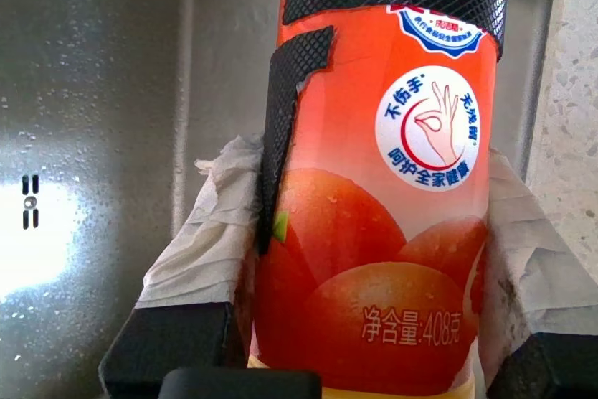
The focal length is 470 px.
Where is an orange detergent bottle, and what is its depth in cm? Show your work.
Pixel: (369, 269)
Edges: (275, 200), (485, 217)
Apparent size = sqrt((485 - 275)**2 + (217 - 200)**2) = 211 px
Physical size ~ 4.7 cm
Depth = focal length * physical size / apparent size = 470 * 4.7 / 211 = 10.5 cm
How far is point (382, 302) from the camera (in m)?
0.096
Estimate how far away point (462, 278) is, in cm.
10.0
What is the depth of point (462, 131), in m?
0.100
